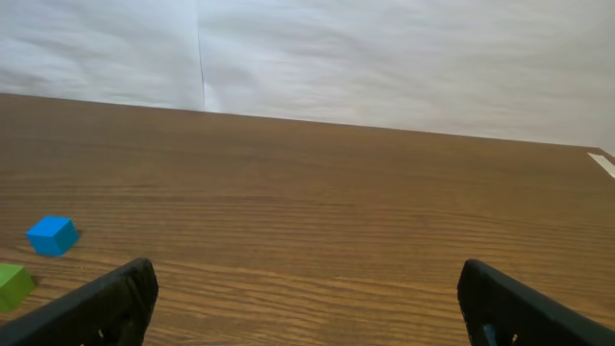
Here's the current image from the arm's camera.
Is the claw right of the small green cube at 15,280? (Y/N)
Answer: Y
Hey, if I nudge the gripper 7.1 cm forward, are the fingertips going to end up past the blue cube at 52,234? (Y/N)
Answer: N
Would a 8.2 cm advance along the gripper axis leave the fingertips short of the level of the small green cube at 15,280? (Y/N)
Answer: Y
